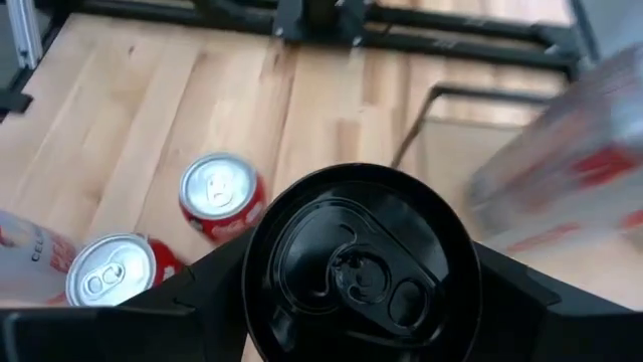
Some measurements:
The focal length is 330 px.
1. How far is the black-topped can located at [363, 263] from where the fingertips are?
29 mm, roughly.
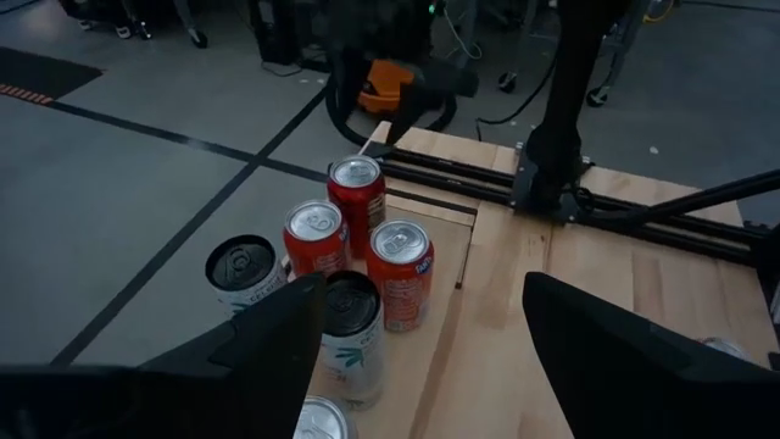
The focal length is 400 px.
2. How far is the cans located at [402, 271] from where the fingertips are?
240 mm, roughly.
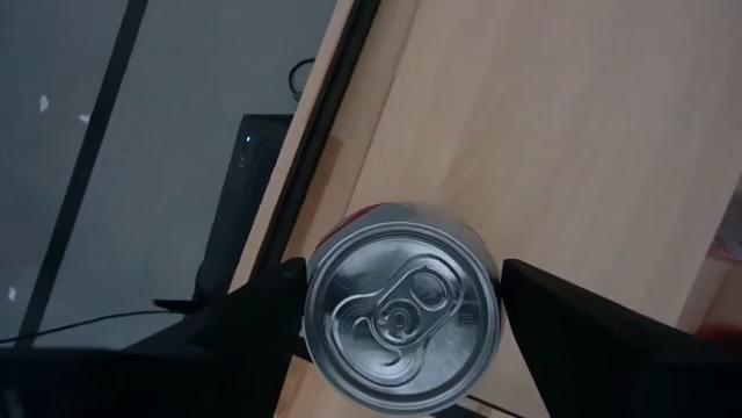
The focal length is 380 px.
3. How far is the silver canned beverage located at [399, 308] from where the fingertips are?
11 mm, roughly.
